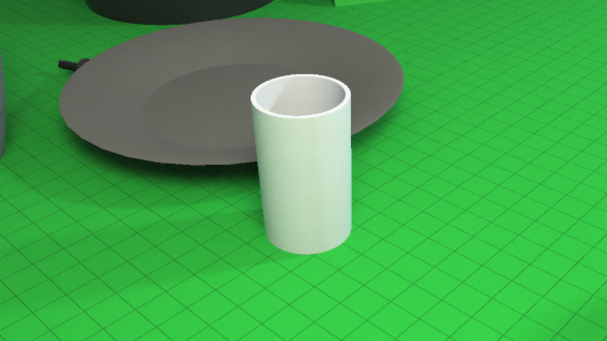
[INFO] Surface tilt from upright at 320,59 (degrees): 68°
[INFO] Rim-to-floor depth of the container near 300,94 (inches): 2.5 inches
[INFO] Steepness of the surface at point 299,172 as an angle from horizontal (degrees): 90°
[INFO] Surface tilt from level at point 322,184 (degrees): 90°
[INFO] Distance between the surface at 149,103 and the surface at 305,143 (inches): 7.2 inches
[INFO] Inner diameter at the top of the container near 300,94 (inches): 1.4 inches
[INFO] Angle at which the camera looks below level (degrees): 32°
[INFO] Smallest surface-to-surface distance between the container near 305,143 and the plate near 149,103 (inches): 0.5 inches
